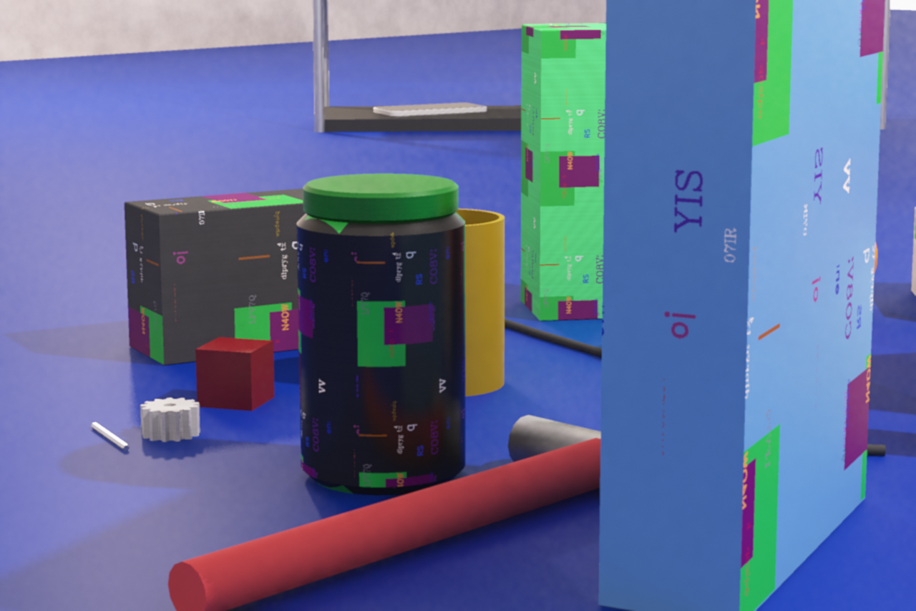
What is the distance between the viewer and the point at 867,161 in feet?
2.97

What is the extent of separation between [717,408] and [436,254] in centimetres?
22.1

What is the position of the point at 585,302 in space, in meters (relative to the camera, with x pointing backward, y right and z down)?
(-1.385, 0.091, -0.002)

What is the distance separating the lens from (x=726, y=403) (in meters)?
0.77

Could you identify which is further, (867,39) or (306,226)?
(306,226)

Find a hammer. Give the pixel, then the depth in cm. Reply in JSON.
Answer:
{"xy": [396, 521], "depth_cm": 85.9}

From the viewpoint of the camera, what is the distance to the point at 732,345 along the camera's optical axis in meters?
0.76

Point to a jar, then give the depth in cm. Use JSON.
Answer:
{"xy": [381, 333], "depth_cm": 94.4}

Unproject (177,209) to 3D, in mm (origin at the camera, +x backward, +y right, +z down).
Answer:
(-1247, -181, -61)

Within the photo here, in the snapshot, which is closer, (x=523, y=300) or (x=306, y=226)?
(x=306, y=226)

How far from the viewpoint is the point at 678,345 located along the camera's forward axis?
772mm

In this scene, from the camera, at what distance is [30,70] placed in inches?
146.06

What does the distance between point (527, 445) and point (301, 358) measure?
0.12 meters

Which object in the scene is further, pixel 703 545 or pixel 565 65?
pixel 565 65

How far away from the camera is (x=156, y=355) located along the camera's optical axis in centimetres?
125.8

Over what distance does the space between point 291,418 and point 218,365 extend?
0.06m

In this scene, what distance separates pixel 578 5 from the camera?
526.1 centimetres

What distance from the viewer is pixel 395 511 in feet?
2.83

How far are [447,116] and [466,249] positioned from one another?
1.53 metres
